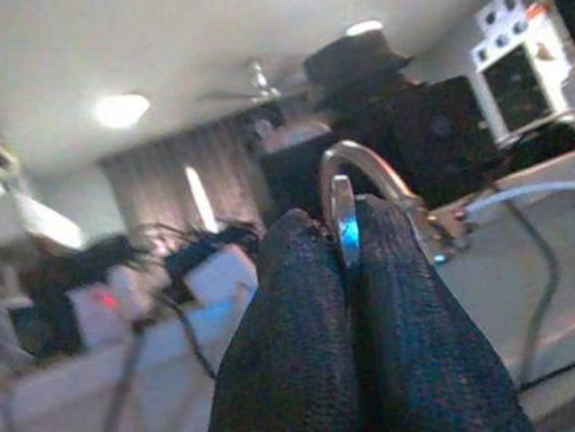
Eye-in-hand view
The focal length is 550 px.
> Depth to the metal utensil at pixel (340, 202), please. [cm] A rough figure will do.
Approximately 9 cm.
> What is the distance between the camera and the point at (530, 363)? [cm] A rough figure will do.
Estimated at 61 cm.
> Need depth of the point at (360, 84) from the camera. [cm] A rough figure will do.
About 75 cm from the camera.
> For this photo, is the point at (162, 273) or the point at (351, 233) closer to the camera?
The closer one is the point at (351, 233).
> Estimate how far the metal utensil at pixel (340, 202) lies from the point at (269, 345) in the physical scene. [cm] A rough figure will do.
Around 3 cm, point to point.
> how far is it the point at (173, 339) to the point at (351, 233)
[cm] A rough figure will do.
Roughly 47 cm.
